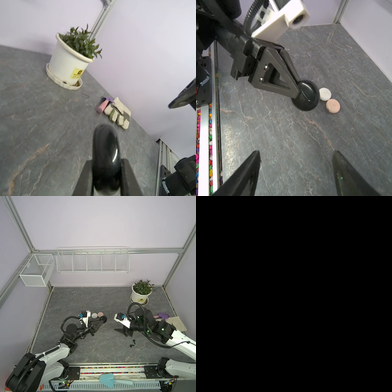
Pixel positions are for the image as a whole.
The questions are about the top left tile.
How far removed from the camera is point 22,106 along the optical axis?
324mm

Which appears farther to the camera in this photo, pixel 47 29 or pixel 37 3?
pixel 47 29

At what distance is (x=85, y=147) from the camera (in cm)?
34.7

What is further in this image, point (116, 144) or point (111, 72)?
point (111, 72)

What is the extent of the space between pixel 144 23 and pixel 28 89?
2.157 ft

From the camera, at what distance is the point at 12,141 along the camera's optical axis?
25.2 centimetres

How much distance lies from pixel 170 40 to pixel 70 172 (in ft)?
2.32

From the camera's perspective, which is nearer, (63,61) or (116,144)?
(116,144)

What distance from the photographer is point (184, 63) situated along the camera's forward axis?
60.1 cm

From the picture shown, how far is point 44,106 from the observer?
0.37 meters

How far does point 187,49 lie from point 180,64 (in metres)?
0.07

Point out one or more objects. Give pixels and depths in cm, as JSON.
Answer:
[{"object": "black round charging case", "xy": [106, 156], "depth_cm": 8.0}]

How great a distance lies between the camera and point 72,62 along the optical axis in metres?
0.45

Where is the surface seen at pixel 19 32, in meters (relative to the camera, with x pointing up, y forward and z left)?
(0.248, 0.510, 0.319)

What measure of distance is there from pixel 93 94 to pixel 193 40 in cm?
55.0

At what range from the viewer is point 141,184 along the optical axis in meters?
0.36

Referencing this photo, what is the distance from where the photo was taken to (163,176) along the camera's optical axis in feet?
1.45

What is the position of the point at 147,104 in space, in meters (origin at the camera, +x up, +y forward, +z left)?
(-0.039, 0.712, -0.295)
